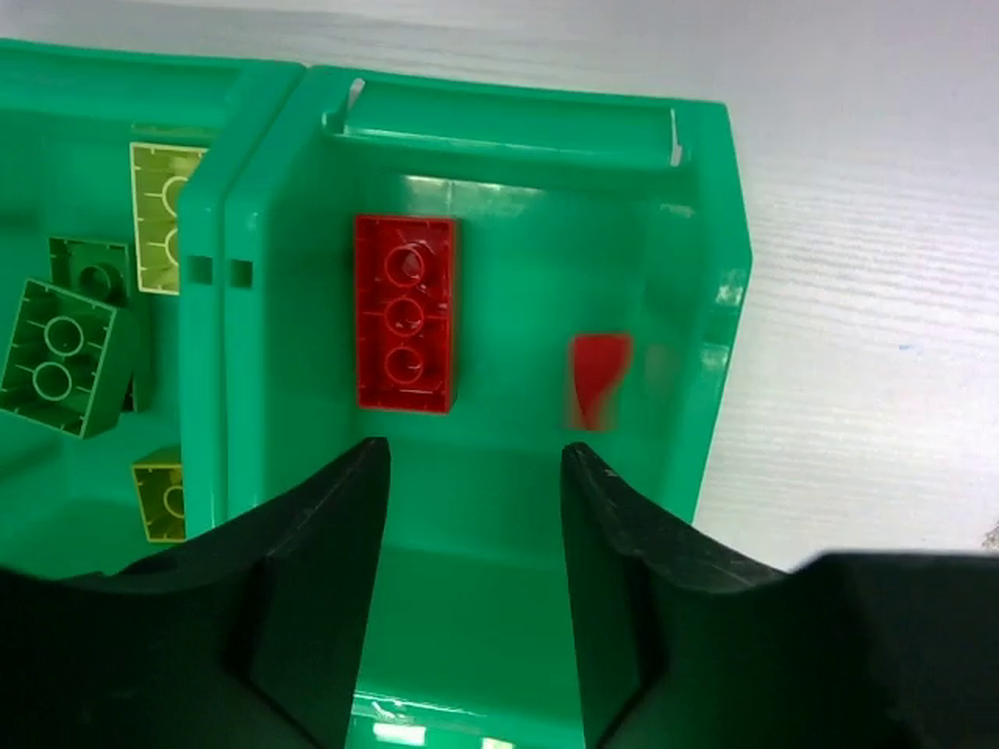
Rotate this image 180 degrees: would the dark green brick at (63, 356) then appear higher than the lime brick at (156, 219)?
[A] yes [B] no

A

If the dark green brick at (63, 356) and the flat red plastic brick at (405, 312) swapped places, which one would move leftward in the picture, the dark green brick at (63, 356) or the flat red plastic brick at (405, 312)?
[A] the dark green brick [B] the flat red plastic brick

B

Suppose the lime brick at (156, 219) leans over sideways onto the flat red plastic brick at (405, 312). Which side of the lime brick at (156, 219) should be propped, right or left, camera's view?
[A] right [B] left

A

